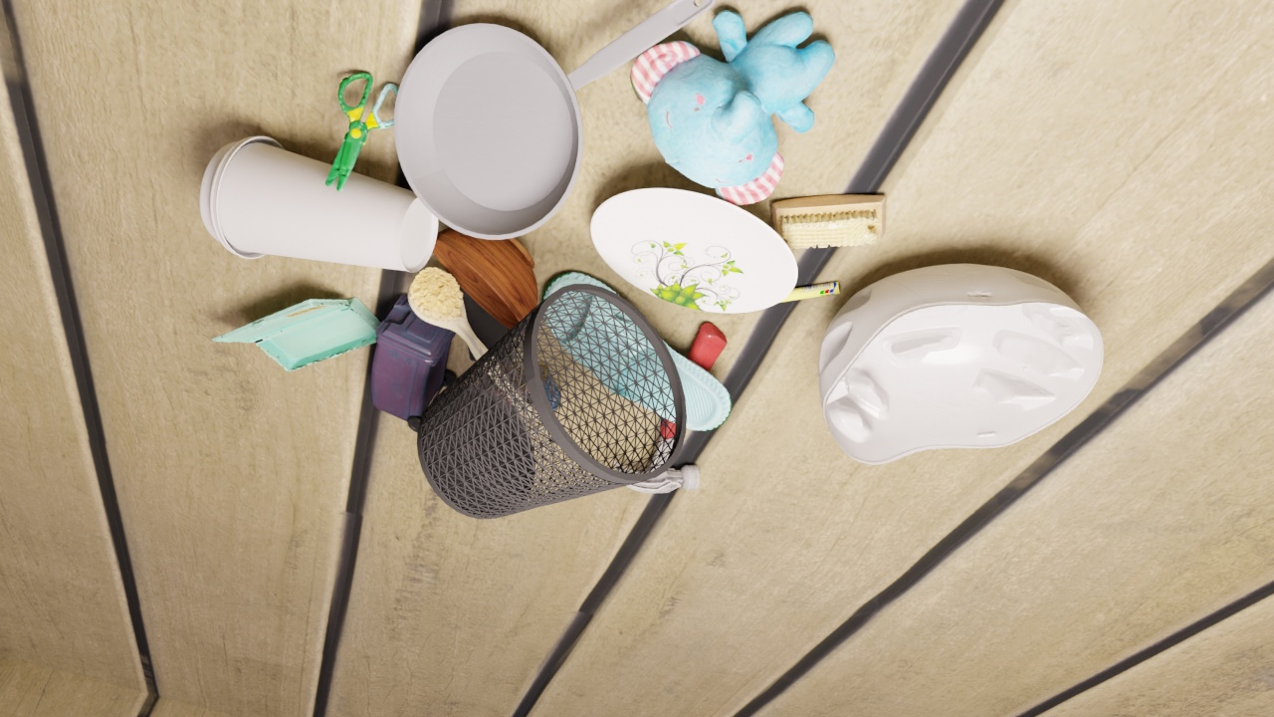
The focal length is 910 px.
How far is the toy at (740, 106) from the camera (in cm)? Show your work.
Opposite edges: (631, 68), (830, 68)
Real size across the view: about 18.2 cm
Size in the image = 830 - 631 = 199 px
Depth = focal length * real size / size in the image = 910 * 18.2 / 199 = 83.2 cm
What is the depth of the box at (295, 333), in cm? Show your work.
Opposite edges: (222, 342), (356, 297)
Real size across the view: about 18.5 cm
Size in the image = sqrt((356 - 222)^2 + (342 - 297)^2) = 141 px
Depth = focal length * real size / size in the image = 910 * 18.5 / 141 = 119.4 cm
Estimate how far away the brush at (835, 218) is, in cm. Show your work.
Opposite edges: (774, 224), (884, 217)
Real size across the view: about 11.6 cm
Size in the image = sqrt((884 - 774)^2 + (224 - 217)^2) = 110 px
Depth = focal length * real size / size in the image = 910 * 11.6 / 110 = 96.0 cm
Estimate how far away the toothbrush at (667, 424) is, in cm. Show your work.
Opposite edges: (668, 346), (667, 439)
Real size across the view: about 12.5 cm
Size in the image = sqrt((668 - 667)^2 + (439 - 346)^2) = 93 px
Depth = focal length * real size / size in the image = 910 * 12.5 / 93 = 122.3 cm
